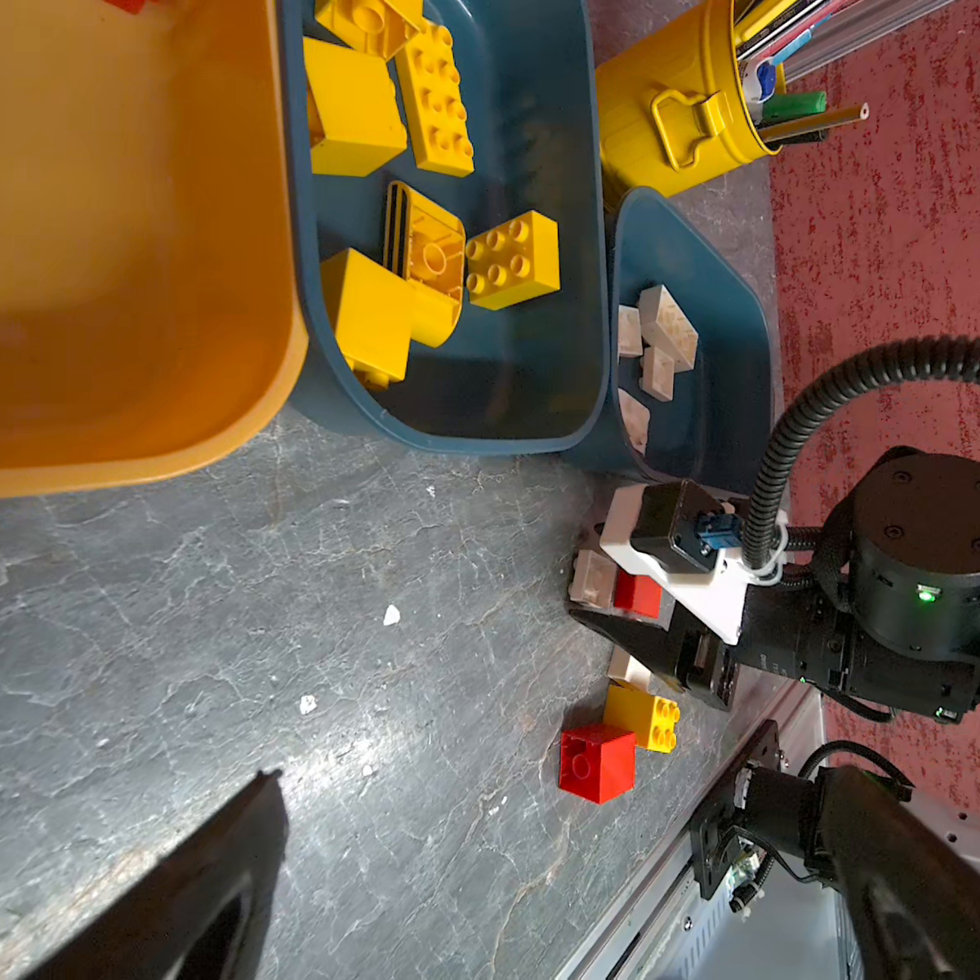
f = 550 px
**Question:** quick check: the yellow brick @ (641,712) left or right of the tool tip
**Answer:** right

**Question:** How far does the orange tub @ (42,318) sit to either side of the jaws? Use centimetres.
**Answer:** left 15 cm

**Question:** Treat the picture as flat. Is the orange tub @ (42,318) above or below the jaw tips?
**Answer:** above

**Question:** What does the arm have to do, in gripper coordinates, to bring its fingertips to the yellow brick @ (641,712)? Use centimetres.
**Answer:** right 6 cm, down 21 cm, forward 21 cm

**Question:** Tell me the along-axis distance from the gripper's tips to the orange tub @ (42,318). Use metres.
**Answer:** approximately 0.11 m

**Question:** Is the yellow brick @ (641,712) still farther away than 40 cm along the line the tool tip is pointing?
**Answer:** no

